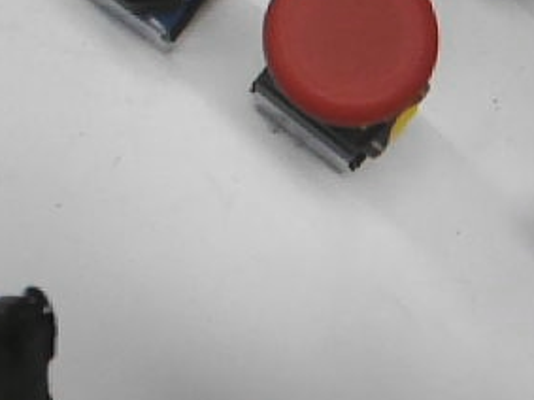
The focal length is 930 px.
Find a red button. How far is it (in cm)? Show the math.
Location: (351, 21)
Opposite edges: (265, 38), (436, 38)
Apparent span = 436 - 265 = 171 px
True span: about 3.7 cm
Distance from the camera = focal length * true span / apparent span = 930 * 3.7 / 171 = 20.1 cm
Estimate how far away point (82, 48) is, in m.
0.268
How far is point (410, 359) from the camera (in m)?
0.263
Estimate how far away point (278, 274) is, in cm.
26.3
